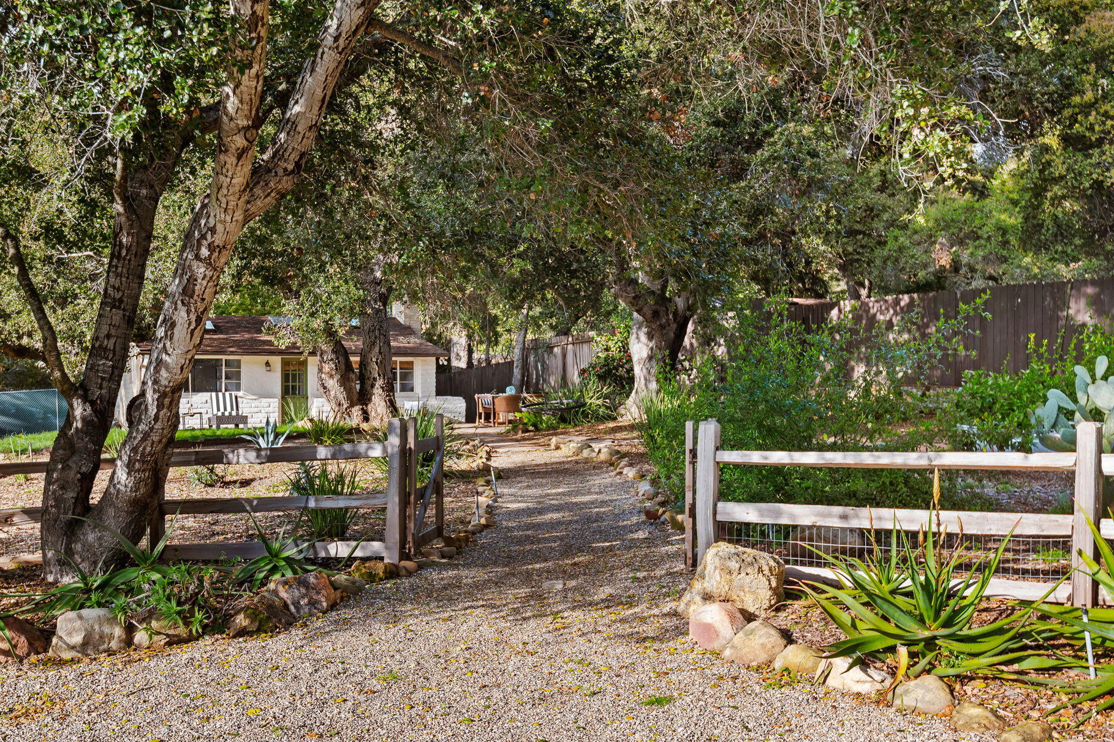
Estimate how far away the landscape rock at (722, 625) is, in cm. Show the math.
Edges: (736, 607), (699, 646)
Actual size ≈ 28.9 cm
Size in pixels = √((736 − 699)² + (646 − 607)²) = 54 px
Focal length ≈ 850 px
Distance = focal length × actual size ÷ size in pixels = 850 × 28.9 ÷ 54 = 454.9 cm
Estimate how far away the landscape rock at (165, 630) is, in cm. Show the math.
Edges: (132, 635), (198, 635)
Actual size ≈ 37.7 cm
Size in pixels = 198 − 132 = 66 px
Distance = focal length × actual size ÷ size in pixels = 850 × 37.7 ÷ 66 = 485.5 cm
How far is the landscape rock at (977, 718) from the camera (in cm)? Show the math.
Edges: (949, 719), (1005, 722)
Actual size ≈ 22.1 cm
Size in pixels = √((1005 − 949)² + (722 − 719)²) = 56 px
Distance = focal length × actual size ÷ size in pixels = 850 × 22.1 ÷ 56 = 335.4 cm
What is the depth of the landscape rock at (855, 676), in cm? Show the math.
Edges: (818, 666), (889, 684)
Actual size ≈ 33.8 cm
Size in pixels = √((889 − 818)² + (684 − 666)²) = 73 px
Distance = focal length × actual size ÷ size in pixels = 850 × 33.8 ÷ 73 = 393.6 cm
